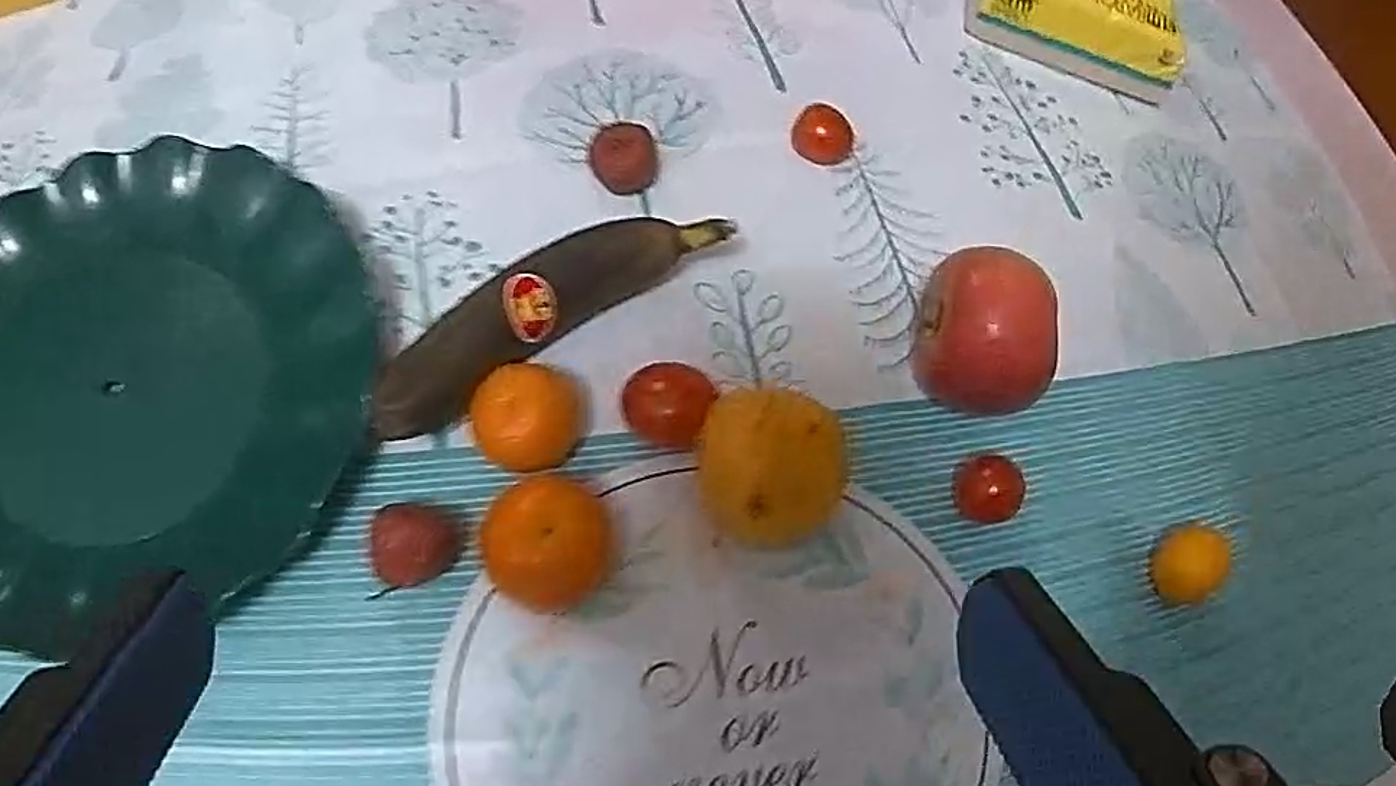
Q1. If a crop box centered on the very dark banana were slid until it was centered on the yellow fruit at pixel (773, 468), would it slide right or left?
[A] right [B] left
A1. A

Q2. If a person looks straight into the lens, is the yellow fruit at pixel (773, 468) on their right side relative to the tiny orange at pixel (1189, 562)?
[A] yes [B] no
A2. A

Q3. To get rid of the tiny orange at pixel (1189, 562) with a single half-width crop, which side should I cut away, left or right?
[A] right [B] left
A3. A

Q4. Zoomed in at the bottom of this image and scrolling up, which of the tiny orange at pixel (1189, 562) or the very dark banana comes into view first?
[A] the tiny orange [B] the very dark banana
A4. A

